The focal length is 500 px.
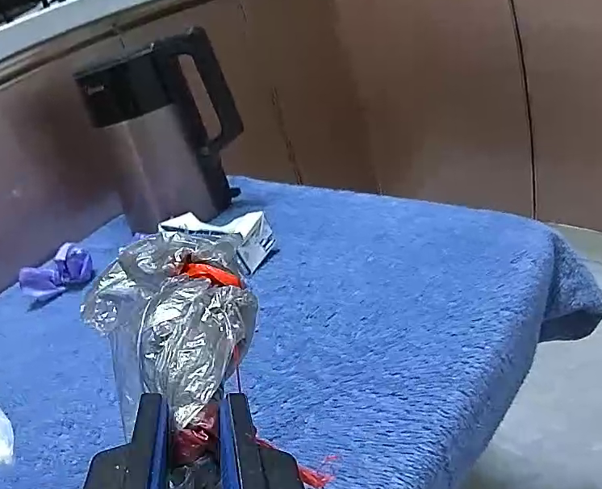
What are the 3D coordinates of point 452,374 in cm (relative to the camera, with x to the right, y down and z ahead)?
(10.5, 8.4, 31.8)

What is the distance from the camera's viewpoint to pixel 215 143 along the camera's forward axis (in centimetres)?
59.7

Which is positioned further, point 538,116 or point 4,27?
point 538,116

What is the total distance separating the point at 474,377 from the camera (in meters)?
0.315

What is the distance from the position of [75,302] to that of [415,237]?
1.257ft

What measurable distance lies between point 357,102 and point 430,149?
22.0 centimetres

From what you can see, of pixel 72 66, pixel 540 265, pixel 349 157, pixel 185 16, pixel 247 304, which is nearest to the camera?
pixel 247 304

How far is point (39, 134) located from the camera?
2.086 feet

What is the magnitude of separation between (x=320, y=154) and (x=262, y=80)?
0.243 meters

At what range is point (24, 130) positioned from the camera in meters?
0.616

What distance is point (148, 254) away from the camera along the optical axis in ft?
0.513

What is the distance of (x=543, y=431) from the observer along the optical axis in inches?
29.34

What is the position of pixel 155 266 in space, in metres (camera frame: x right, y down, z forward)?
(-0.045, 0.007, 0.151)

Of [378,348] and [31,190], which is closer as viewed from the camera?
[378,348]

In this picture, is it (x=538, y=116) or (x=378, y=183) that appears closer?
(x=538, y=116)

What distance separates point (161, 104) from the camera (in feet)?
1.849

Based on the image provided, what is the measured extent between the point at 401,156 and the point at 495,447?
758mm

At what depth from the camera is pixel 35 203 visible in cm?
64.4

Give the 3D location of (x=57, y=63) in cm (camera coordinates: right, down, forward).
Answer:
(-34.5, -27.8, 64.1)

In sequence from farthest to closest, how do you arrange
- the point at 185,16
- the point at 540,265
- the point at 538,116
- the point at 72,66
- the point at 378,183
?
1. the point at 378,183
2. the point at 538,116
3. the point at 185,16
4. the point at 72,66
5. the point at 540,265

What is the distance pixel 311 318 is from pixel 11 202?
476 mm

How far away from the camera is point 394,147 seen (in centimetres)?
125.9

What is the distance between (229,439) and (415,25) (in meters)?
1.114
